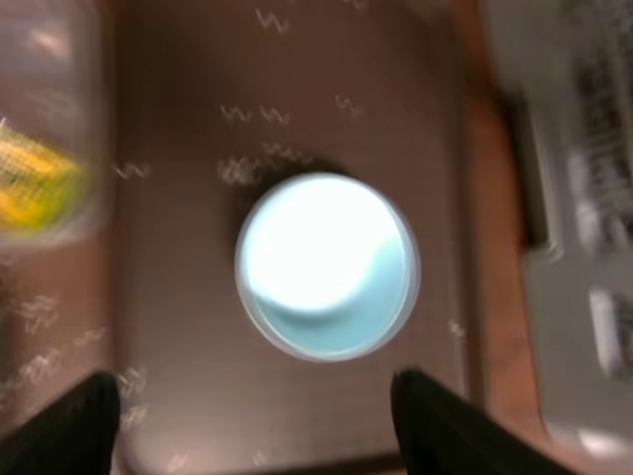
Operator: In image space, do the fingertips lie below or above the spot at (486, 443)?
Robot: Above.
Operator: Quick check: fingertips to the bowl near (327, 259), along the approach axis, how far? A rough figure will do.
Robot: 22 cm.
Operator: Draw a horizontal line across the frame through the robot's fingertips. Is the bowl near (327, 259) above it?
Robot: Yes.
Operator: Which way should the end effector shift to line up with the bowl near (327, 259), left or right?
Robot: Right.
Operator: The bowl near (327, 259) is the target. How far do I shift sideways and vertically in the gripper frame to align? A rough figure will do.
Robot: Right 6 cm, down 9 cm.
